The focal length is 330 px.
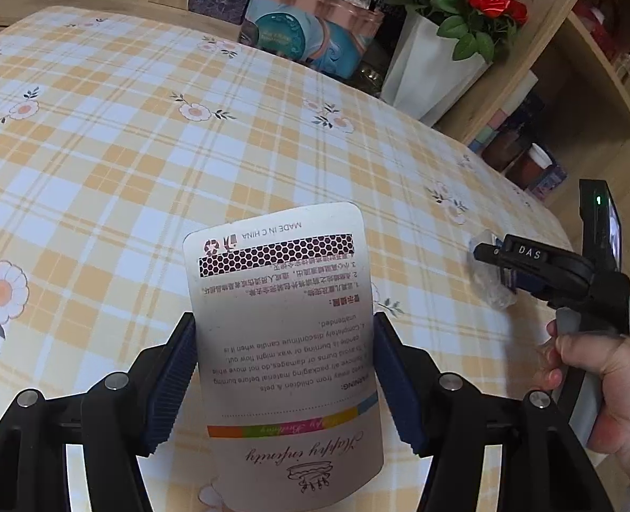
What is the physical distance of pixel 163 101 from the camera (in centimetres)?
25.9

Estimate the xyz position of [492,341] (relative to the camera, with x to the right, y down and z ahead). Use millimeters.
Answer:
(177, 86, 283)

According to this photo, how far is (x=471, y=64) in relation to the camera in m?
0.426

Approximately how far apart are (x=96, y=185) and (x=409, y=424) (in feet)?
0.736

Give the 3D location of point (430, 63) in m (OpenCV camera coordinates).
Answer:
(0.199, -0.309, 0.448)

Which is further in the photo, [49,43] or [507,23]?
[507,23]

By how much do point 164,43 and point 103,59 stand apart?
0.096m

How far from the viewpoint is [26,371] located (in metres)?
0.109

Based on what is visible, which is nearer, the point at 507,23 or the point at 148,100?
the point at 148,100

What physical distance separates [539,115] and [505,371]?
0.907 m

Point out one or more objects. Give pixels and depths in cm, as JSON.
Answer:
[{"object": "printed card", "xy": [284, 347], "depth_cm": 10.7}]

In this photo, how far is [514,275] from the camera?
0.300m

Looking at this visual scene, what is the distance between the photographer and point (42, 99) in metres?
0.193

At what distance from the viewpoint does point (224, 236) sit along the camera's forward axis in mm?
111

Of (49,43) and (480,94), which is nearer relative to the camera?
(49,43)

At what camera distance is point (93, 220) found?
17.2cm

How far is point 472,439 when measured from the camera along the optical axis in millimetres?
56

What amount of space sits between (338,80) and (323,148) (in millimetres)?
228
